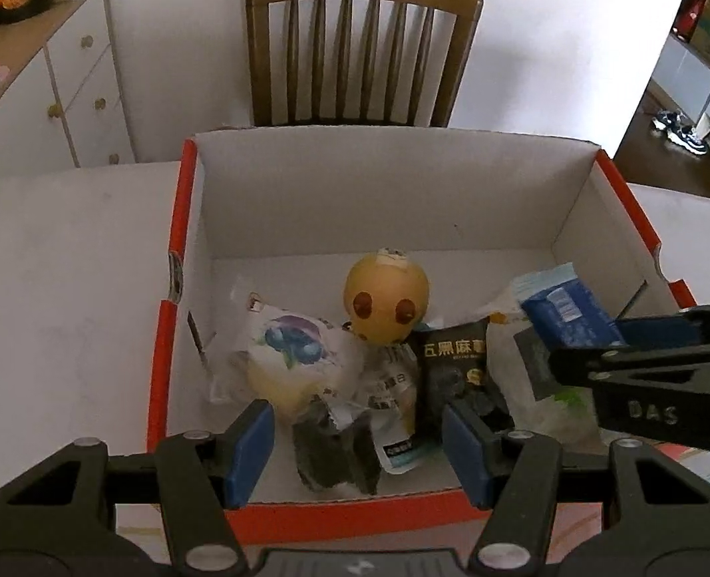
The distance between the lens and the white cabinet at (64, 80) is 25.6in.
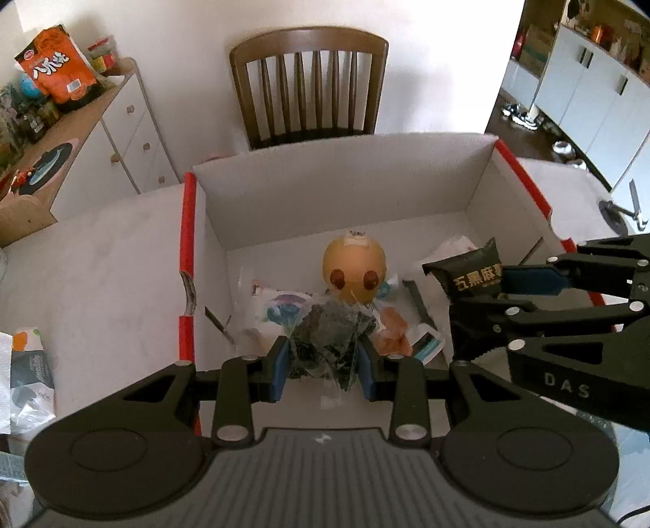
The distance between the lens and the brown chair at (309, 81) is 32.3in.
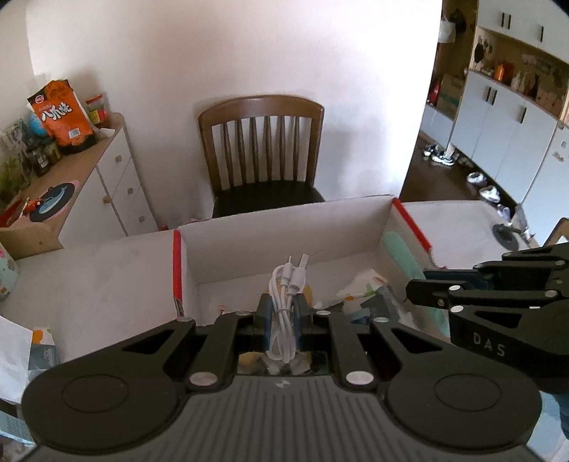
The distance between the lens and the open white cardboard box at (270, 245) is 13.1in.
